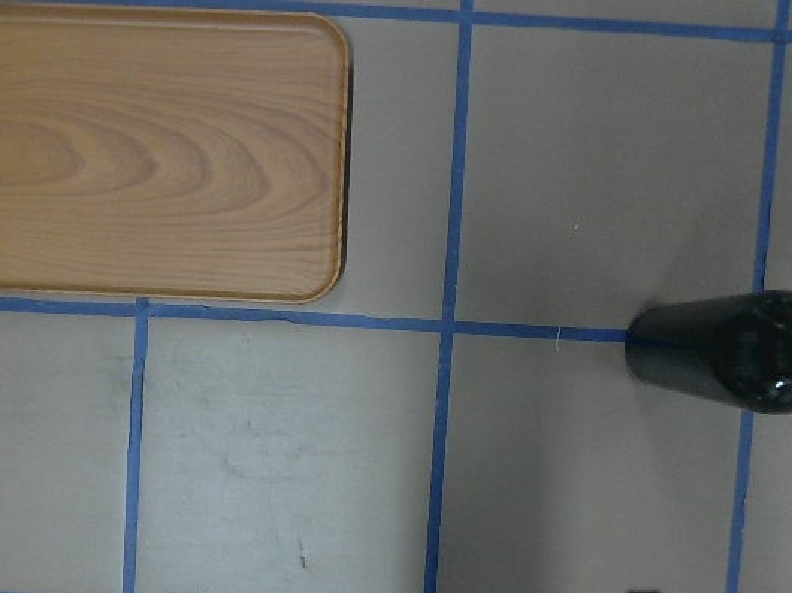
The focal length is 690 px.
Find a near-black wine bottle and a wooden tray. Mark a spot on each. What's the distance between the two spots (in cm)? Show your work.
Near-black wine bottle: pixel (753, 350), depth ≈ 37.9 cm
Wooden tray: pixel (151, 153), depth ≈ 53.7 cm
Difference in the image plane ≈ 40.8 cm
Depth difference = 53.7 − 37.9 = 15.8 cm
Straight-line distance = √(difference in the image plane² + depth difference²) = √(40.8² + 15.8²) = 43.8 cm
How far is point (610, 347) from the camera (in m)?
0.543
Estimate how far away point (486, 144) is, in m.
0.537
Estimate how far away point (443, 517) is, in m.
0.549
